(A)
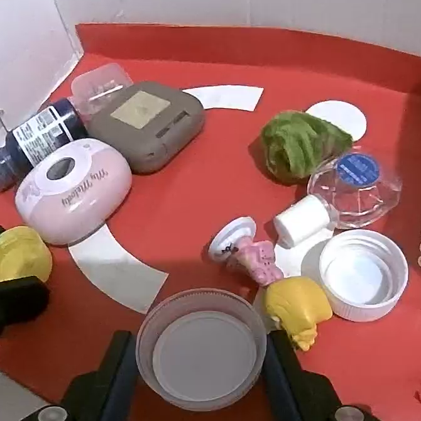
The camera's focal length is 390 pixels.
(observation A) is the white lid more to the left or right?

Right

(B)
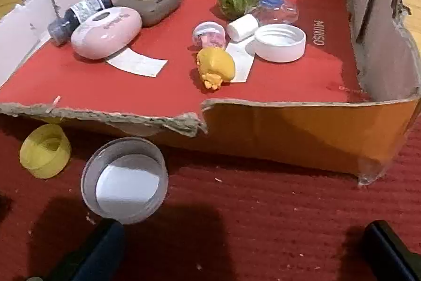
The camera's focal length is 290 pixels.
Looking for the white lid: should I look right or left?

Left

